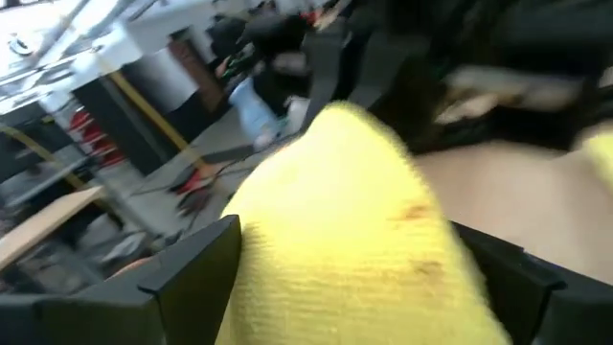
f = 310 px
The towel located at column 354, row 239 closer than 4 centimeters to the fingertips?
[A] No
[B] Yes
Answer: [B] Yes
